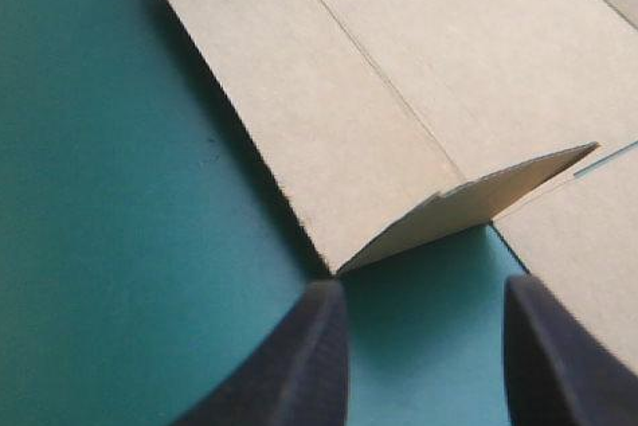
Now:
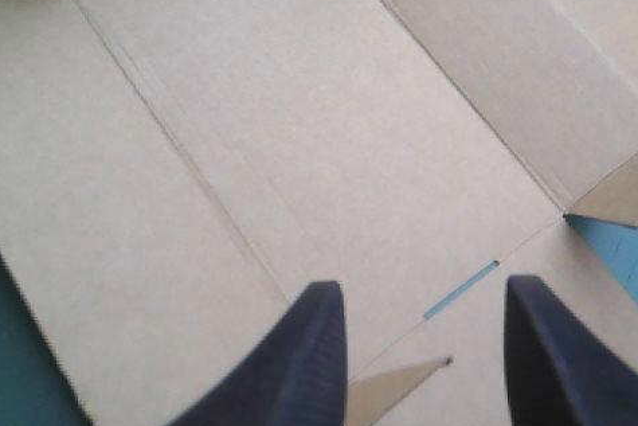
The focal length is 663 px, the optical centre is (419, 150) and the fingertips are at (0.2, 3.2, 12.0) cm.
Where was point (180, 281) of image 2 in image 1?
[357, 123]
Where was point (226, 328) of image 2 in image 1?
[395, 160]
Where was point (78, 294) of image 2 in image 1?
[277, 117]
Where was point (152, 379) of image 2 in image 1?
[335, 182]
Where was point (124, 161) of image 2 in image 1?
[311, 42]
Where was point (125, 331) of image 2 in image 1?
[313, 146]
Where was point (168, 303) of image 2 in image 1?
[347, 135]
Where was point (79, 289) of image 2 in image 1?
[278, 114]
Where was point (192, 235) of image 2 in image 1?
[365, 95]
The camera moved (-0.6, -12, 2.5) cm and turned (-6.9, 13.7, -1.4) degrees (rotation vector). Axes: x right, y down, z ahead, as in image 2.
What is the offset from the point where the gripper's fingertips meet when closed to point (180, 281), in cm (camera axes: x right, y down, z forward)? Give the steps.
Same point in image 1: (357, 123)
Lens distortion: small
Without the rotation = (357, 123) rotated by (6.9, -13.7, 1.4) degrees = (190, 35)
Parallax in y = 35 − 281 = -246 px
Pixels from centre = 35 − 150 = -115 px
Depth = (focal length × move down − pixels from centre × move ahead) / parallax = (663 × (-12) − (-115) × 2.5) / (-246) = (-7956 − (-287.5)) / (-246) = -7668.5 / (-246) = 31.2 cm
Right of the camera ≈ -11.1 cm
Down from the camera ≈ 6.1 cm
From the fingertips = (right, down, depth) − fingertips = (-11.1, 6.1, 31.2) − (0.2, 3.2, 12.0) = (-11.3, 2.9, 19.2) cm
If I closed now, would that point be between the fingertips? no
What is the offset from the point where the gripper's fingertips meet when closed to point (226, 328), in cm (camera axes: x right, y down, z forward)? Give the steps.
Same point in image 1: (395, 160)
Lens distortion: small
Without the rotation = (395, 160) rotated by (6.9, -13.7, 1.4) degrees = (232, 76)
Parallax in y = 76 − 328 = -252 px
Pixels from centre = 76 − 150 = -74 px
Depth = (focal length × move down − pixels from centre × move ahead) / parallax = (663 × (-12) − (-74) × 2.5) / (-252) = (-7956 − (-185)) / (-252) = -7771 / (-252) = 30.8 cm
Right of the camera = (x − centre x) × depth / focal length = (226 − 419) × 30.8 / 663 = -9.0 cm
Down from the camera = (y − centre y) × depth / focal length = (328 − 150) × 30.8 / 663 = 8.3 cm
From the fingertips = (right, down, depth) − fingertips = (-9.0, 8.3, 30.8) − (0.2, 3.2, 12.0) = (-9.2, 5.1, 18.8) cm
If I closed now, would that point be between the fingertips? no
